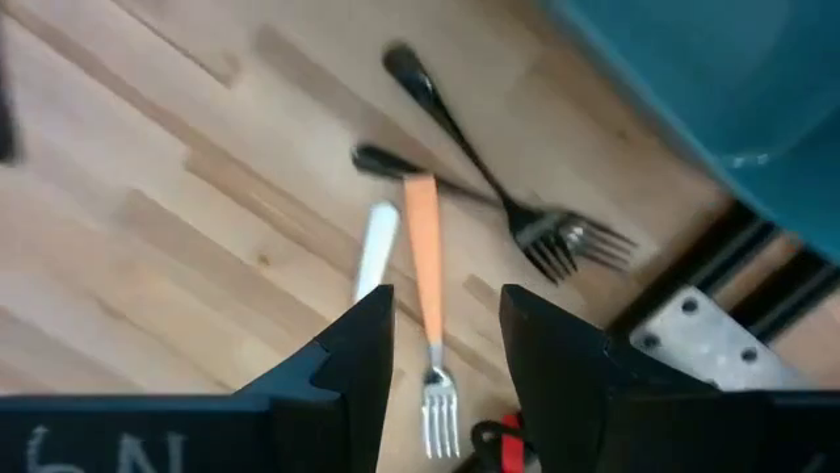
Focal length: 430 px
With col = int(2 * x / width), which index would the teal bin seen at <725, 65> get, column 1 or column 0?
Column 1
The teal bin seen at <725, 65> gets reached by a sideways scan starting at the image centre if the scan goes which way, right or left?
Right
